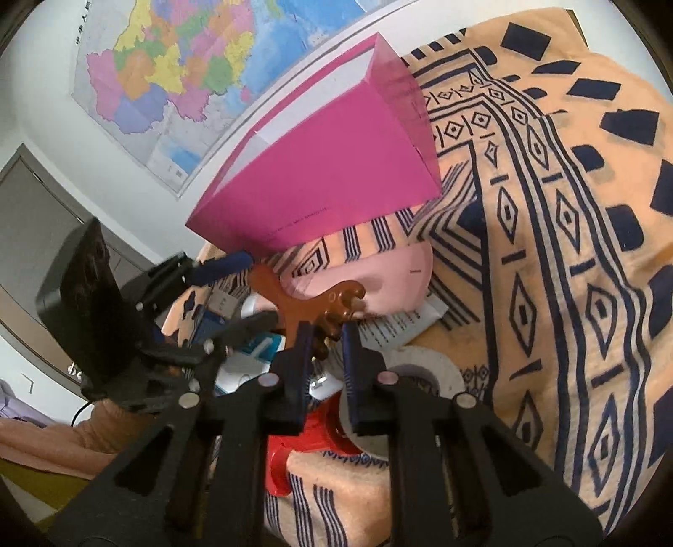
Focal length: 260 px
### For the log: distance between the brown comb seen at 319,307 and the orange cloth seen at 547,252?
129 mm

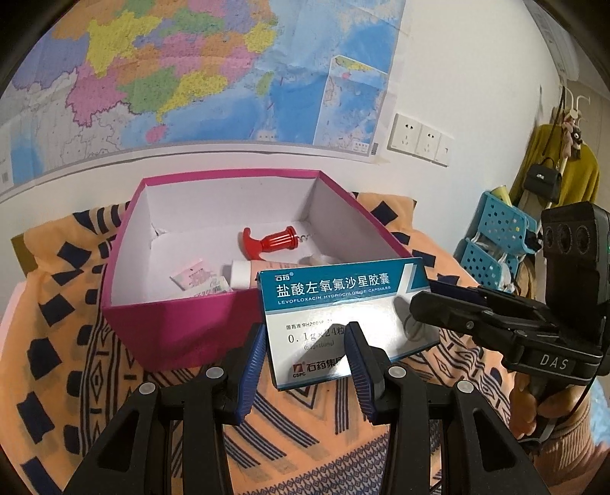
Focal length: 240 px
### For the log: distance between the open box seen at 183,328 and pixel 179,229?
242 mm

